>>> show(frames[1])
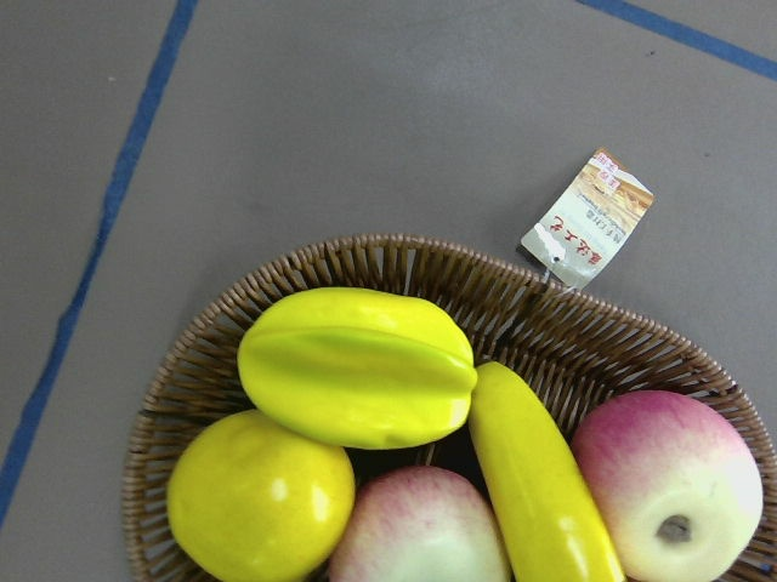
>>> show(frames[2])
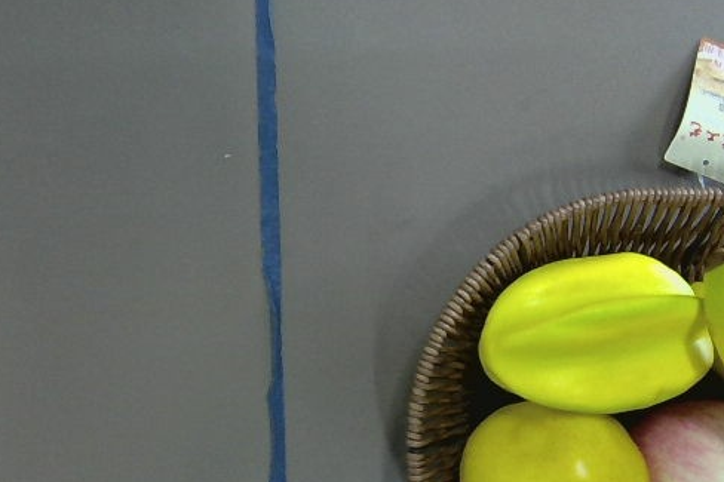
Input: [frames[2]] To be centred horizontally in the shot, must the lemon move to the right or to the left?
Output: left
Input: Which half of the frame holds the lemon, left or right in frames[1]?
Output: left
